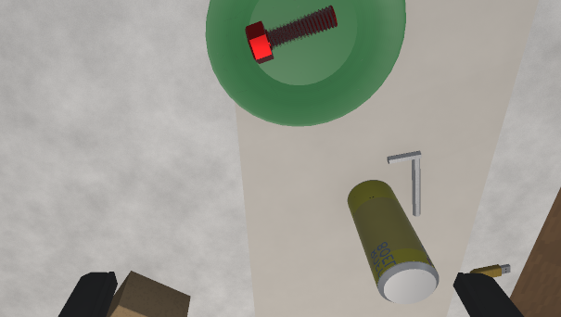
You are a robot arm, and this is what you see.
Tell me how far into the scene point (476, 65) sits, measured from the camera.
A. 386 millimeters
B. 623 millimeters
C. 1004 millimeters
A.
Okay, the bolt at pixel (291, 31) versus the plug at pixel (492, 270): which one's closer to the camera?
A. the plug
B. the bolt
B.
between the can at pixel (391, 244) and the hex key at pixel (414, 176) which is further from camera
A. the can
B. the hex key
B.
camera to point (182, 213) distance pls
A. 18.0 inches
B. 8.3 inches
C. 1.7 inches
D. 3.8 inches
A.
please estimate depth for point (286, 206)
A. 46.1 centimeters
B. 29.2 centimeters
A.
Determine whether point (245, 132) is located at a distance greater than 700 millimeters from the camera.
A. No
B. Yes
A.
